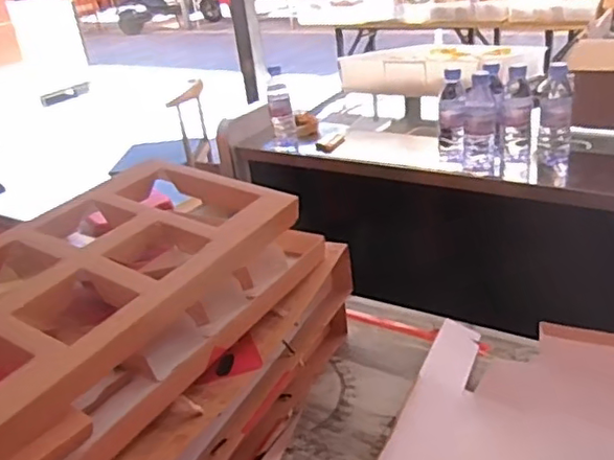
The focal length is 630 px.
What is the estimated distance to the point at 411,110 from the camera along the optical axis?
2277 millimetres

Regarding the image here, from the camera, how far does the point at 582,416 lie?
2.500 ft

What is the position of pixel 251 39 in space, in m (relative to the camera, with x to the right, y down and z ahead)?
(-0.249, -0.857, 2.822)

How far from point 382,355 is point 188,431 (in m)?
0.354

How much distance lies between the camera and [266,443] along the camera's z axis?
0.757m

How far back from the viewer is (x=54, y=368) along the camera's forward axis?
545 millimetres

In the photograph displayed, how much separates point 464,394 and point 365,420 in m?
0.126

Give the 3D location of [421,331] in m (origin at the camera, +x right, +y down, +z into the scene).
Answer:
(0.165, 0.148, 0.912)

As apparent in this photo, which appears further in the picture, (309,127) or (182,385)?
(309,127)

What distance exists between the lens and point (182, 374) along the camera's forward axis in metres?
0.635

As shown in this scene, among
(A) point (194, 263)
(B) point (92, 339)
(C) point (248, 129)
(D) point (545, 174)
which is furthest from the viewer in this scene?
(C) point (248, 129)

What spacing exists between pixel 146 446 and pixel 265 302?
0.705ft

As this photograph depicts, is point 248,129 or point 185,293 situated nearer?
point 185,293

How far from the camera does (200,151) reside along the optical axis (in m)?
2.787

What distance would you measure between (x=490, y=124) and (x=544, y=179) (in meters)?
0.150

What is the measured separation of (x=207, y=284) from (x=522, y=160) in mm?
781

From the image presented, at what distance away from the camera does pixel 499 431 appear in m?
0.760

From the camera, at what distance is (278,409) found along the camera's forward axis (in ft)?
2.654

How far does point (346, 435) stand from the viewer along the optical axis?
29.70 inches

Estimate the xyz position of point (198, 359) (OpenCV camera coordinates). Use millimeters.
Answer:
(-113, 134, 652)

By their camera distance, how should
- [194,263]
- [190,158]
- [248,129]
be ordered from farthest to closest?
[190,158] > [248,129] > [194,263]

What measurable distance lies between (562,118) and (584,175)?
14.8 centimetres

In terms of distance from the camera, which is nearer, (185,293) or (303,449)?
(185,293)
